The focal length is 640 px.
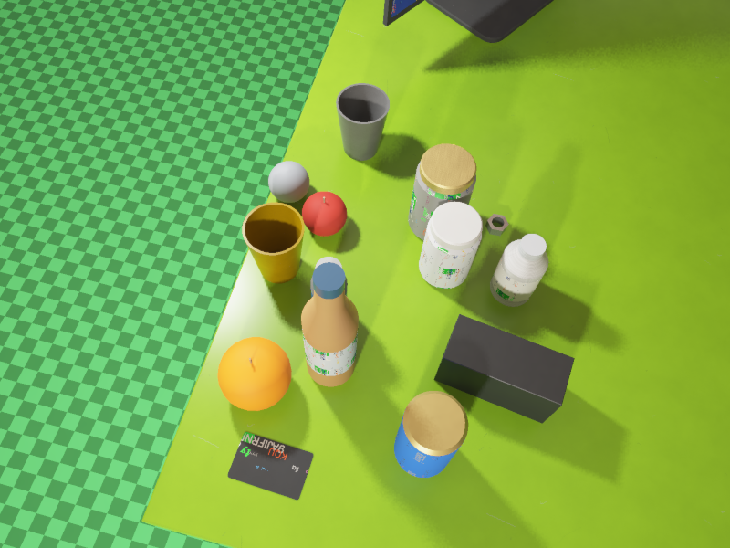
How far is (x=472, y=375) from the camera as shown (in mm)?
732

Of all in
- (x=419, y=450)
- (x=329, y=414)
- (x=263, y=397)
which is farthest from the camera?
(x=329, y=414)

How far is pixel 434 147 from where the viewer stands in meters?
0.795

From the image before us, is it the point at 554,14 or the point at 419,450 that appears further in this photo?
the point at 554,14

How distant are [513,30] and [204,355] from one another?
1.178m

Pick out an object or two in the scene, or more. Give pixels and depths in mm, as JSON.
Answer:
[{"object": "ball", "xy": [288, 182], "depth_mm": 858}, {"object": "card", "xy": [271, 465], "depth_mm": 734}, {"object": "cup", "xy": [361, 110], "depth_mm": 926}, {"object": "bottle", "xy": [519, 270], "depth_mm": 770}]

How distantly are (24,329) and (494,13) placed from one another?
149.8 centimetres

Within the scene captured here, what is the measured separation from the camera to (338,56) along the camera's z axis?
3.413 feet

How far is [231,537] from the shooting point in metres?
0.698

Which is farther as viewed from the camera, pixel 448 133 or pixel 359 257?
pixel 448 133

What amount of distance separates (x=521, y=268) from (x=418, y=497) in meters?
0.291

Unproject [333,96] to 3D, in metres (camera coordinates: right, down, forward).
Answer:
(-0.049, -0.276, 1.000)

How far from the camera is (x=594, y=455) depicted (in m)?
0.755

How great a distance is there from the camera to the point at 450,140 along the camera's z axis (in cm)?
96.8

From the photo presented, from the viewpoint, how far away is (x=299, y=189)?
867mm

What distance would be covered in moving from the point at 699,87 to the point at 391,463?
78.7 cm

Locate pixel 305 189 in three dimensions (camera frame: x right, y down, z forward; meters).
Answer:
(-0.081, -0.115, 0.875)

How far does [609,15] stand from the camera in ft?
3.640
